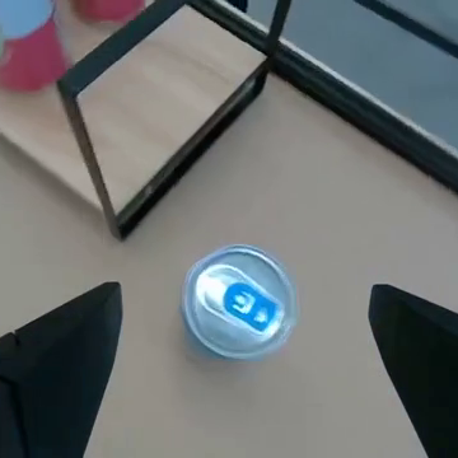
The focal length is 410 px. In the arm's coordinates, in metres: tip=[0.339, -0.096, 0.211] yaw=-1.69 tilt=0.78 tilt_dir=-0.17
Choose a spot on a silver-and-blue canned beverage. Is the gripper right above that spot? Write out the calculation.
Silver-and-blue canned beverage: at (239, 307)
Spot straight below the gripper: (223, 349)
Error right in the image ≈ 0.008 m
Error up in the image ≈ 0.019 m
Image right, in the arm's axes = (cos(yaw), sin(yaw)) = (cos(-1.69), sin(-1.69)) = (-0.119, -0.993)
Image up, in the arm's axes = (-sin(yaw), cos(yaw)) = (0.993, -0.119)
Move = error right × image right + error up × image up = 0.008 × (-0.119, -0.993) + 0.019 × (0.993, -0.119) = (0.018, -0.010) m
Goal = tip + move = (0.339, -0.096) + (0.018, -0.010) = (0.357, -0.106) m
Distance to move = √(0.018² + (-0.010)²) = 0.021 m
Lined up (within 0.02 m)? 0.021 ≥ 0.02, so no
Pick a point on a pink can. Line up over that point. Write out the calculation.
Pink can: at (14, 24)
Spot straight below the gripper: (223, 349)
Error right in the image ≈ -0.131 m
Error up in the image ≈ 0.195 m
Image right, in the arm's axes = (cos(yaw), sin(yaw)) = (cos(-1.69), sin(-1.69)) = (-0.119, -0.993)
Image up, in the arm's axes = (-sin(yaw), cos(yaw)) = (0.993, -0.119)
Move = error right × image right + error up × image up = -0.131 × (-0.119, -0.993) + 0.195 × (0.993, -0.119) = (0.209, 0.107) m
Goal = tip + move = (0.339, -0.096) + (0.209, 0.107) = (0.548, 0.011) m
Distance to move = √(0.209² + 0.107²) = 0.235 m
Lined up before moving (within 0.02 m)? 0.235 ≥ 0.02, so no
